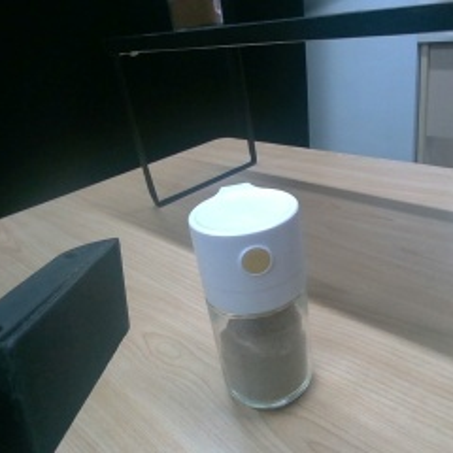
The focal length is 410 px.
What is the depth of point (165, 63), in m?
1.201
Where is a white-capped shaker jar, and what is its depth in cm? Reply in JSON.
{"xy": [244, 221], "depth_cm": 26.2}
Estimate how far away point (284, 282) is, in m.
0.272
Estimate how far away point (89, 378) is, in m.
0.083
